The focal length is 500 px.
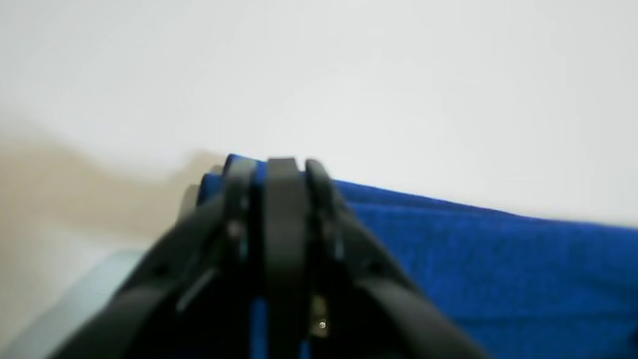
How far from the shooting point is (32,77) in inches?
7.40

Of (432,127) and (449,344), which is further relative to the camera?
(432,127)

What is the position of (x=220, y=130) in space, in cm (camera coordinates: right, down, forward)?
(-4.0, -1.9, 20.0)

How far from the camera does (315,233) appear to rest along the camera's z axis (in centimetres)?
10.1

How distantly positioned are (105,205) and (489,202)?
15.6cm

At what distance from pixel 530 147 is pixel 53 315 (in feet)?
0.674

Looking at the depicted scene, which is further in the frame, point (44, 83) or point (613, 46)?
point (613, 46)

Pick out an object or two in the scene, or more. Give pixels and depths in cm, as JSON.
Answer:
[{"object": "shirt", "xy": [598, 326], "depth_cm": 20.9}]

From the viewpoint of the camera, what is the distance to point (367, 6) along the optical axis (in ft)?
0.743

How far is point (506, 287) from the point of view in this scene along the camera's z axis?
203 millimetres

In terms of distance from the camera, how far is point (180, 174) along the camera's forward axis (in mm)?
193

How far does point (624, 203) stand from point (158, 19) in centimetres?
21.5

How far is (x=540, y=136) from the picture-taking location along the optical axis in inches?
9.13

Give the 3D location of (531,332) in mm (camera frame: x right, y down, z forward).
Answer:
(83, 61, 203)

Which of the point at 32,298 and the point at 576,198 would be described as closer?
the point at 32,298

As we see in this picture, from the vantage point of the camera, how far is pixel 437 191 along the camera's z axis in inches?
8.47

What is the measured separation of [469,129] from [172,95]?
12.5 cm

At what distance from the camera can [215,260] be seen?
87 mm
